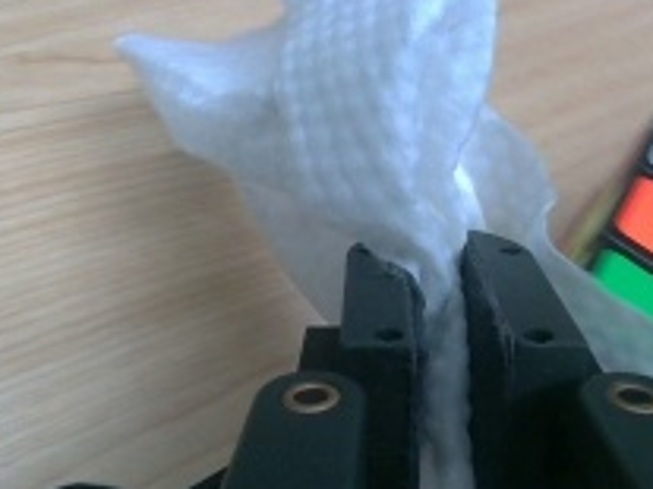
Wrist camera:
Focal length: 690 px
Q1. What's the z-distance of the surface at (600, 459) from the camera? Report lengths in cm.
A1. 5.8

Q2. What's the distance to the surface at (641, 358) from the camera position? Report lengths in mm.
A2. 88

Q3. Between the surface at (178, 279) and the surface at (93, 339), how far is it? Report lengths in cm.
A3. 2.1

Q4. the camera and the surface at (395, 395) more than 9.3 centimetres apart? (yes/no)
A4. No

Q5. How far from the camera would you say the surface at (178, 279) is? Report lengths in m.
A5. 0.148

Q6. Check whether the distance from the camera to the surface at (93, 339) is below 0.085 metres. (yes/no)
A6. No

